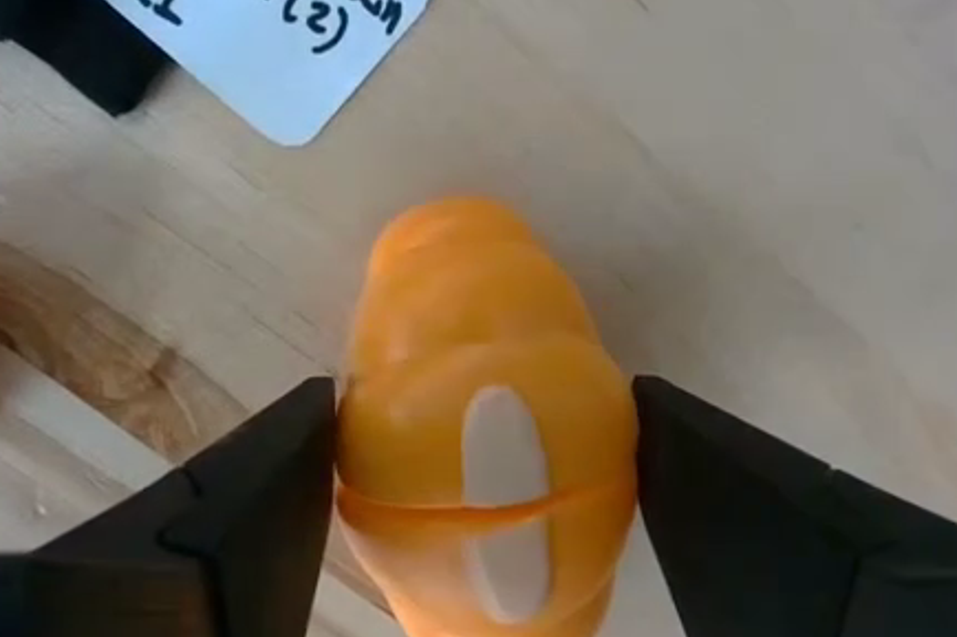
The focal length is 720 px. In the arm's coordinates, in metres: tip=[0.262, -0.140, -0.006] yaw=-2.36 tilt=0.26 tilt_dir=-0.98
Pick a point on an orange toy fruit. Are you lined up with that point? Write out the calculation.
Orange toy fruit: pixel (486, 439)
Where the gripper would land: (495, 415)
Error right in the picture ~ -0.004 m
Error up in the picture ~ 0.004 m
Picture right, in the arm's axes = (cos(yaw), sin(yaw)) = (cos(-2.36), sin(-2.36)) = (-0.710, -0.704)
Picture up, in the arm's axes = (-sin(yaw), cos(yaw)) = (0.704, -0.710)
Move = error right * picture right + error up * picture up = -0.004 * (-0.710, -0.704) + 0.004 * (0.704, -0.710) = (0.006, 0.000) m
New position = tip + move = (0.262, -0.140) + (0.006, 0.000) = (0.268, -0.140) m
Distance to move = sqrt(0.006**2 + 0.000**2) = 0.006 m
Lined up (within 0.02 m)? 0.006 < 0.02, so yes
